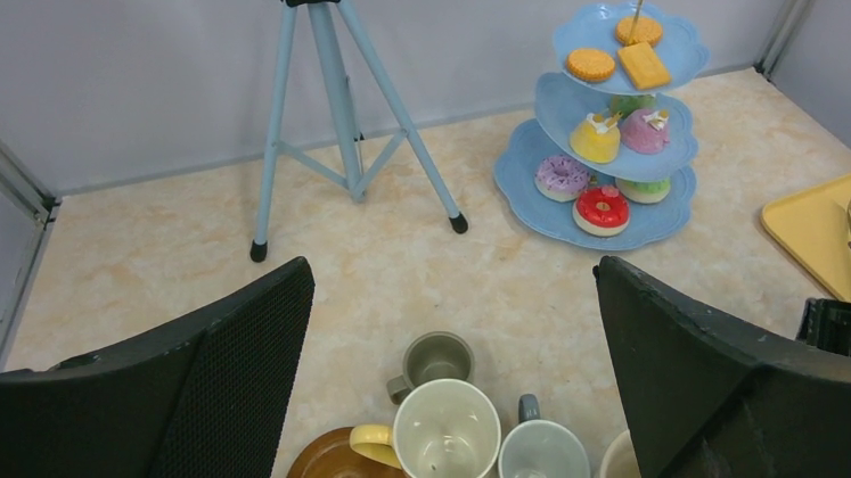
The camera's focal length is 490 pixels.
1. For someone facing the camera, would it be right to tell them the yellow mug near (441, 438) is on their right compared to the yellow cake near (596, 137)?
Yes
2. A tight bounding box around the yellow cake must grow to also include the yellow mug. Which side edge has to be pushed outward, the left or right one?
Left
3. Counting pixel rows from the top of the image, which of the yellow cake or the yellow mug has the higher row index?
The yellow mug
